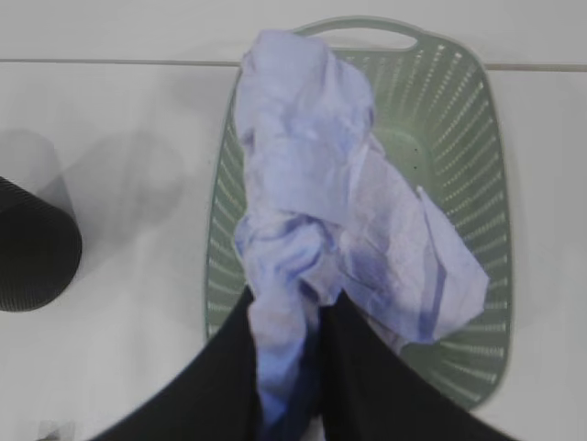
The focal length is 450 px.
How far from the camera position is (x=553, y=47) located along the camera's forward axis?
0.358 metres

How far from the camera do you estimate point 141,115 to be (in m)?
0.366

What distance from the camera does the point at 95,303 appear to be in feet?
1.052

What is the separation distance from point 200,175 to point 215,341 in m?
0.269

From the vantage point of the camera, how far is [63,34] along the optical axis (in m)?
0.396

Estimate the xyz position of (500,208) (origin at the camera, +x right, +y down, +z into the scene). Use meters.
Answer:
(0.111, 0.002, 0.245)

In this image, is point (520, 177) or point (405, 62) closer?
point (405, 62)

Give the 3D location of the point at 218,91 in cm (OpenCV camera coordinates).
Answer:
(-6.3, -9.1, 36.8)

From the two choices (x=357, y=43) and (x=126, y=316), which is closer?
(x=126, y=316)

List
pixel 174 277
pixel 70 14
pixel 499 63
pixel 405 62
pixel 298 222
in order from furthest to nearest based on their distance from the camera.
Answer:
pixel 70 14 > pixel 499 63 > pixel 174 277 > pixel 405 62 > pixel 298 222

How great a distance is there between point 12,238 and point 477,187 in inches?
10.79

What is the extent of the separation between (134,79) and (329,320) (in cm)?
33.9

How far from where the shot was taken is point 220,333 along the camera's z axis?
9.1 cm

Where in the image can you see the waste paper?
(330, 231)

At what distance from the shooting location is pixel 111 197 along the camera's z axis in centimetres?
34.5

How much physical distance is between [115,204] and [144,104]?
0.086m

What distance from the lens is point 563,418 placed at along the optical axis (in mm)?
279

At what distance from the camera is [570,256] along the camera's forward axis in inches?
12.15
